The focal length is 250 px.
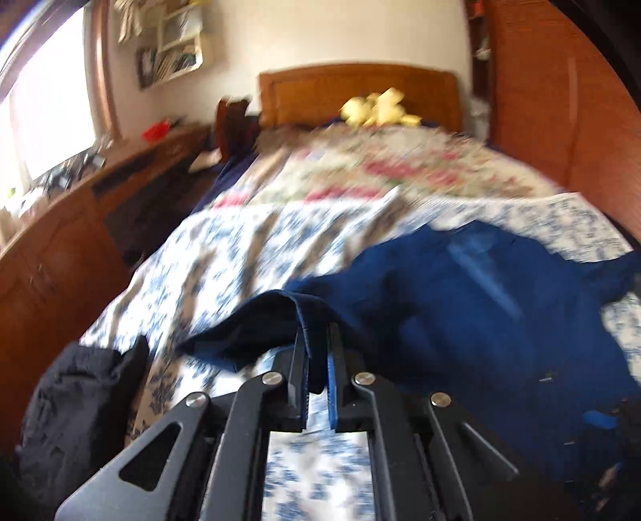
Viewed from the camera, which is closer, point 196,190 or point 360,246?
point 360,246

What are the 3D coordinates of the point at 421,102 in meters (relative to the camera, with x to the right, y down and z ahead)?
(0.725, -1.157, 1.351)

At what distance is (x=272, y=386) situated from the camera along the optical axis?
72 mm

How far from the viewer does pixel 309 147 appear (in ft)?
3.82

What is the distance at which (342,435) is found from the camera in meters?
0.20

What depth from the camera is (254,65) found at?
130.3cm

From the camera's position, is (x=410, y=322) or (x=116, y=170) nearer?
(x=410, y=322)

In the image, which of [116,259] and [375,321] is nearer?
[375,321]

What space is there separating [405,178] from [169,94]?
1.96 metres

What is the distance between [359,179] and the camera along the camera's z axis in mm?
744

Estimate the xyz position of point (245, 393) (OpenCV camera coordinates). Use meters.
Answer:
(-0.023, 0.040, 0.068)

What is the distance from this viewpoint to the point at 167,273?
16.56 inches

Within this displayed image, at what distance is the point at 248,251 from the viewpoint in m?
0.45

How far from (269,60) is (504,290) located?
6.287 ft

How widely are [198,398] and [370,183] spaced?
0.74 metres

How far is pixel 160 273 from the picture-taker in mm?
427

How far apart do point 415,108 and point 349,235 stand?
5.011ft

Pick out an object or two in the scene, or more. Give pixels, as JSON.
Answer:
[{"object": "dark garment", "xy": [79, 400]}, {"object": "sleeve", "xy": [281, 321]}]
